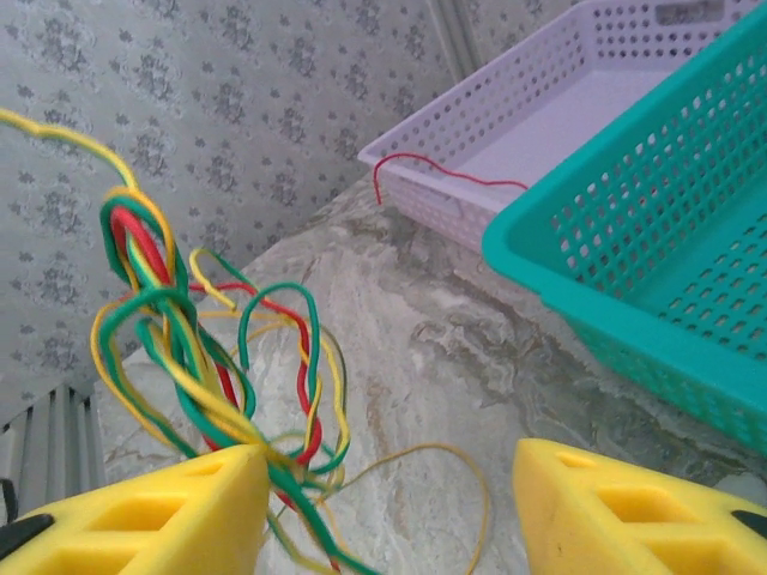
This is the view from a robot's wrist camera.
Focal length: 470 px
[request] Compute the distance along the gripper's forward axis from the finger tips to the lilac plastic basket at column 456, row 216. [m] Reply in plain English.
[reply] The forward offset of the lilac plastic basket at column 456, row 216 from the gripper's fingertips along the gripper's pointing direction is 0.30 m.
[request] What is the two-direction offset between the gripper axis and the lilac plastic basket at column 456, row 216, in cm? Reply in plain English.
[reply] To line the gripper up with the lilac plastic basket at column 456, row 216 in its own frame, it should move 6 cm to the right and 4 cm down.
